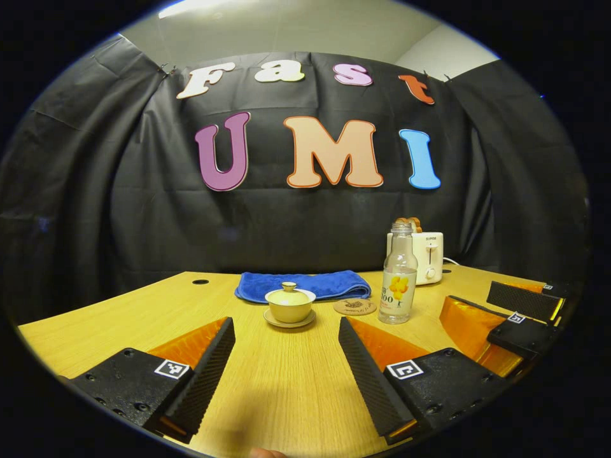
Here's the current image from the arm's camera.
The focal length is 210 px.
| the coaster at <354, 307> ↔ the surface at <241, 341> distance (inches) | 9.2 |
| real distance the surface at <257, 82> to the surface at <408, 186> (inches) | 32.0 |
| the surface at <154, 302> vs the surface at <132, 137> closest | surface at <154, 302> |
